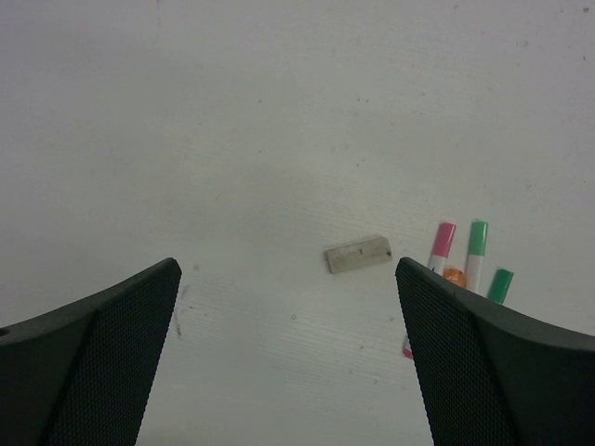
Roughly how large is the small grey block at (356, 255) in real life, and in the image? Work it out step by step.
Physical span ≈ 5.4 cm
Edge pixels: (328, 263), (389, 247)
Apparent span = √((389 - 328)² + (263 - 247)²) = 63 px
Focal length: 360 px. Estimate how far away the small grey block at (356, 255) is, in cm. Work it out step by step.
Depth = focal length × physical span / apparent span = 360 × 5.4 / 63 = 30.9 cm
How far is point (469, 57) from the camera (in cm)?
33.3
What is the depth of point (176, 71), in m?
0.310
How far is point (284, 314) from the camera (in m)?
0.309
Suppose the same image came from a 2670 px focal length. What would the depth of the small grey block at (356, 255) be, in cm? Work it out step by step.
Depth = focal length × physical span / apparent span = 2670 × 5.4 / 63 = 228.9 cm
